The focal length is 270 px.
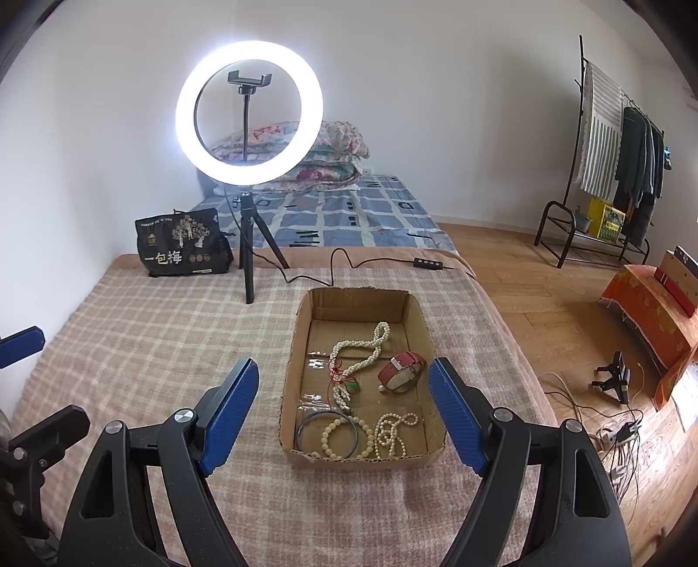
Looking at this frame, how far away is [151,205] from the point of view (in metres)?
0.727

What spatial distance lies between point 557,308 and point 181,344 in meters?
1.442

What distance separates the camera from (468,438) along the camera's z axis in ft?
0.229

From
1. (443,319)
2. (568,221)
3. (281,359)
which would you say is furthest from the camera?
(568,221)

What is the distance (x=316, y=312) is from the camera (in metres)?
0.432

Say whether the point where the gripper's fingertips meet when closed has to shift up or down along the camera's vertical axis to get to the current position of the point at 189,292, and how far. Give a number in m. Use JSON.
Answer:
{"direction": "up", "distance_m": 0.030}

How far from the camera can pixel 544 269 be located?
128.9 centimetres

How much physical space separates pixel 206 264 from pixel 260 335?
24.5cm

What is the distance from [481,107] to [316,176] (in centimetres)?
120.1

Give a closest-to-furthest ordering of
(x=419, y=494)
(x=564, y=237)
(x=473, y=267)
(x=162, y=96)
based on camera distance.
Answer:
(x=419, y=494)
(x=162, y=96)
(x=473, y=267)
(x=564, y=237)

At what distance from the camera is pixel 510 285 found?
3.753ft

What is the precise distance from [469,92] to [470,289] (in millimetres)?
1500

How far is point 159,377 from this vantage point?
12.73 inches

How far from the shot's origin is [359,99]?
1287mm

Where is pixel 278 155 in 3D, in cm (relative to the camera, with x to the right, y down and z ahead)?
(-10.3, -21.6, 38.5)

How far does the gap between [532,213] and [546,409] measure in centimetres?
194.1

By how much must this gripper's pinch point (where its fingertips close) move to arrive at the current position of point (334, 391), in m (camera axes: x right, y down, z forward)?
(-0.012, 0.092, 0.193)

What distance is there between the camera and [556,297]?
41.98 inches

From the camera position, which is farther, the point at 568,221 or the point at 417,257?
the point at 568,221

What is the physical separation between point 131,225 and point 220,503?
816 millimetres

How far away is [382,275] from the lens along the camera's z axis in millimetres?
561

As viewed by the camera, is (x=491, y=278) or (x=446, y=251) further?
(x=491, y=278)

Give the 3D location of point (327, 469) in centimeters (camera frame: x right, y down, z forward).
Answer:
(-1.6, 19.2, 24.1)

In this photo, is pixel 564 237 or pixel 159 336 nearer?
pixel 159 336

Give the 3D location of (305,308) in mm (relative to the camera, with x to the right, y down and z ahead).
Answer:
(-55, 27, 393)

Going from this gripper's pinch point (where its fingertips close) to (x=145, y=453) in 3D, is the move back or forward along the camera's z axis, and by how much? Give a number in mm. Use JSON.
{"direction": "back", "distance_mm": 77}

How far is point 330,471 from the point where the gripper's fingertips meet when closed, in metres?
0.200
